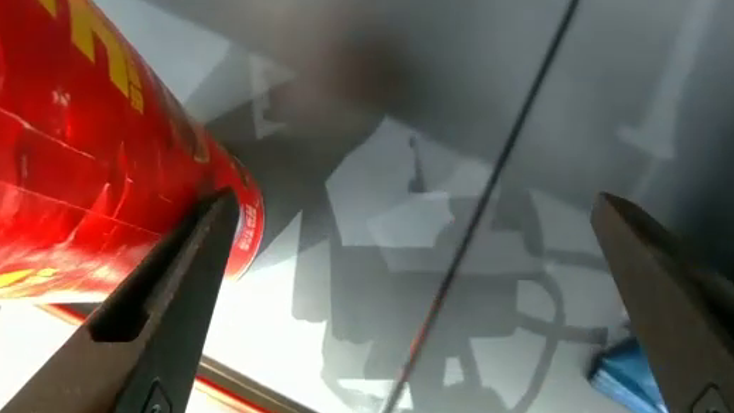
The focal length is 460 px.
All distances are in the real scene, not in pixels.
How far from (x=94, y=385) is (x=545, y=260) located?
177mm

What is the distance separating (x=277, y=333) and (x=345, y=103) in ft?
0.35

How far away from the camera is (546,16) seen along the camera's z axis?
230 millimetres

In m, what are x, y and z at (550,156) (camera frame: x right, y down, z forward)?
(0.085, -0.023, 0.212)

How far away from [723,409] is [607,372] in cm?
11.9

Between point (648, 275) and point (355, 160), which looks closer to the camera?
point (648, 275)

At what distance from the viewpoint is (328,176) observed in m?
0.21

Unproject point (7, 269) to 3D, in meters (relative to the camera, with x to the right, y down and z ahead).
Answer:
(-0.055, 0.010, 0.073)

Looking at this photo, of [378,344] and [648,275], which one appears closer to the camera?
[648,275]

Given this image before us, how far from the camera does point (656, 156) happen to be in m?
0.21

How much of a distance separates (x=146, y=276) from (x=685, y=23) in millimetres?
267

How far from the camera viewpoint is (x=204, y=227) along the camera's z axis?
0.338ft

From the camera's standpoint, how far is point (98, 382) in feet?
0.23

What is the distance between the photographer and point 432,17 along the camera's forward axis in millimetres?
230

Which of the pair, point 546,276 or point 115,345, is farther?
point 546,276

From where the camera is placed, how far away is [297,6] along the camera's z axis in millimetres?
231

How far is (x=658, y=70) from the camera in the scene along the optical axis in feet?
0.73

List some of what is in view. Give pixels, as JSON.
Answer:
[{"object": "can", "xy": [62, 132]}]
